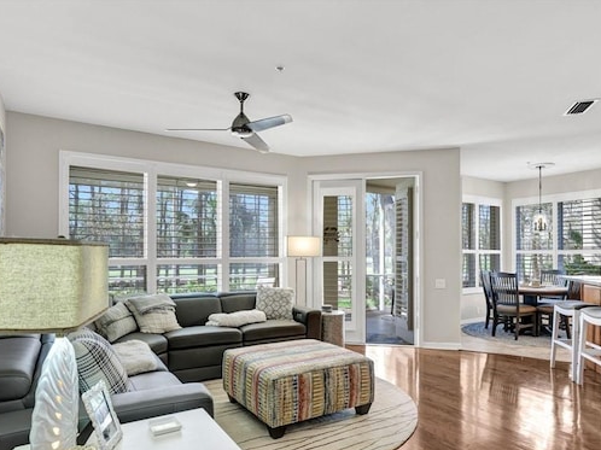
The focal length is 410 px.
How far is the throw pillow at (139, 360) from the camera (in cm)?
309.0
